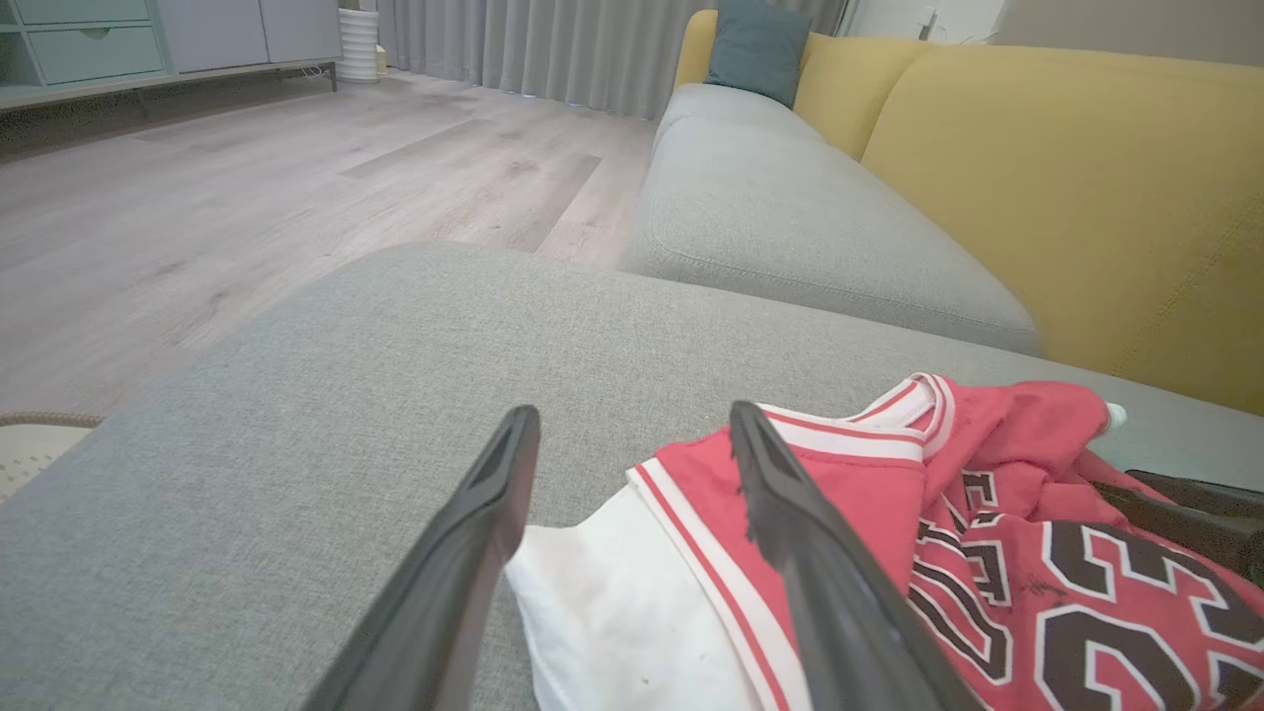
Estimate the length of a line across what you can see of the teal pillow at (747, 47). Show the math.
Physical size ≈ 42.9 cm
Endpoints: (715, 41), (801, 59)
Size in the image = √((801 − 715)² + (59 − 41)²) = 88 px
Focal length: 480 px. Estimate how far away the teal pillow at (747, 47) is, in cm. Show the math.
Distance from the camera = focal length × physical size ÷ size in the image = 480 × 42.9 ÷ 88 = 234.0 cm
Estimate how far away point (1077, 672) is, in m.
0.156
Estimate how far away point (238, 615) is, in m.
0.162
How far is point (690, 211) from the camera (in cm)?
67.4
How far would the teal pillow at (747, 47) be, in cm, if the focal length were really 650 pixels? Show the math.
Distance from the camera = focal length × physical size ÷ size in the image = 650 × 42.9 ÷ 88 = 316.9 cm
